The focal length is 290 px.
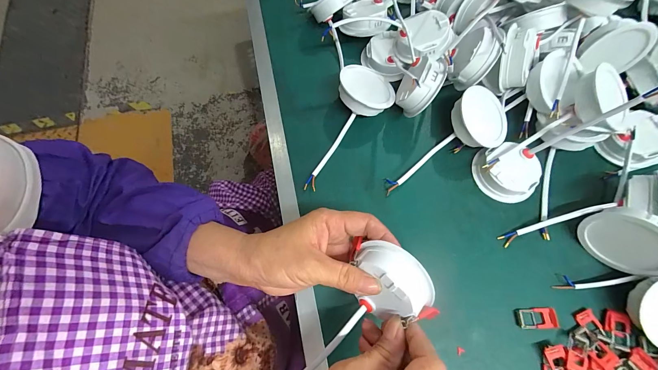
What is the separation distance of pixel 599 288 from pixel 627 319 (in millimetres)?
34

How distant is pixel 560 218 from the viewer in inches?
11.88

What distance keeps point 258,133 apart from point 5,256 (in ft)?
3.137

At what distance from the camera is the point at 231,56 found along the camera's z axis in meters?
1.456

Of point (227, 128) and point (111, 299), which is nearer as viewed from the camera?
point (111, 299)

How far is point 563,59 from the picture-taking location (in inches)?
12.53

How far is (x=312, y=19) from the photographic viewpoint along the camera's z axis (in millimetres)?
420

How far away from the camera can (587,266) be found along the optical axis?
301 millimetres

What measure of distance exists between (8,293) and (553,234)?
0.443m

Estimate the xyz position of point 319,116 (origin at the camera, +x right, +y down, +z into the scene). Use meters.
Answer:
(-0.012, -0.088, 0.370)

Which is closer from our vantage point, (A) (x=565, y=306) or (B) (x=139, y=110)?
(A) (x=565, y=306)

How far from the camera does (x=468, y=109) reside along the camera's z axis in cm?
32.1

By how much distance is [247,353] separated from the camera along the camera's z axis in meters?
0.288

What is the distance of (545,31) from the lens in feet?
1.080

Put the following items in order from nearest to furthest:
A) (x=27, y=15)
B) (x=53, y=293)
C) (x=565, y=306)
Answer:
(x=53, y=293), (x=565, y=306), (x=27, y=15)

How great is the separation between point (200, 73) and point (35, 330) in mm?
1403

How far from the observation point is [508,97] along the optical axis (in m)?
0.354

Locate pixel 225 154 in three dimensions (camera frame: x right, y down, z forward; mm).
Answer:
(-434, -127, 1204)

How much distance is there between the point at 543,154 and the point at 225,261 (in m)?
0.366

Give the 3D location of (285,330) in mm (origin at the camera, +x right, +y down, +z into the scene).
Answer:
(-58, 193, 382)

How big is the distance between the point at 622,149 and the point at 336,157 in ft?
1.054

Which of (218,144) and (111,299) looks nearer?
(111,299)

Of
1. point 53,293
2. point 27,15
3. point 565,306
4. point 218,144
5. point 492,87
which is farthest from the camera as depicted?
point 27,15
